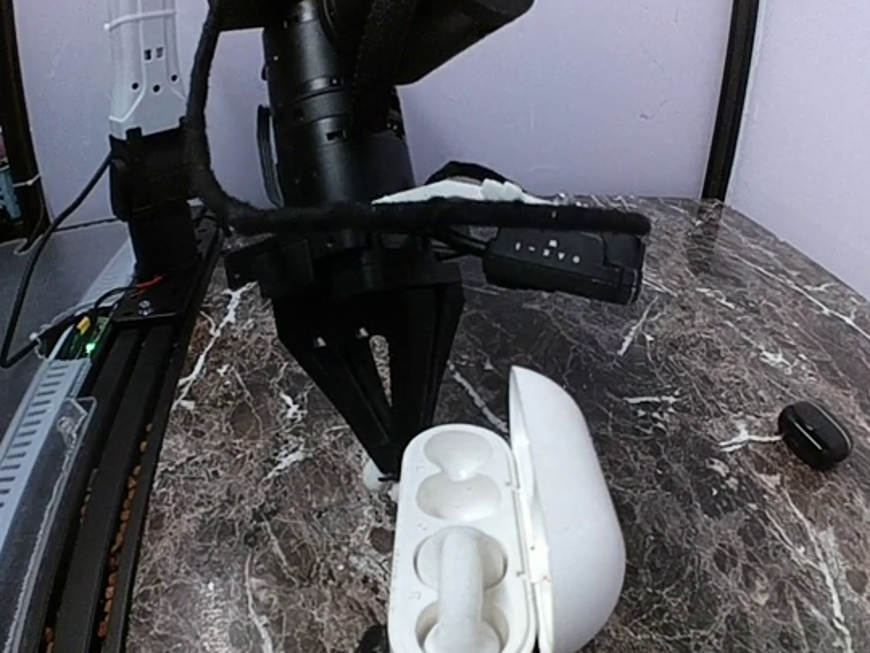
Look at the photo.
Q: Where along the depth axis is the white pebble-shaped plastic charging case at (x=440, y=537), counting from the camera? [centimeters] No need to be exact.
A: 9 centimeters
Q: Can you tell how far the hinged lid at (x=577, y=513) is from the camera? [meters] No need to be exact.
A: 0.08 meters
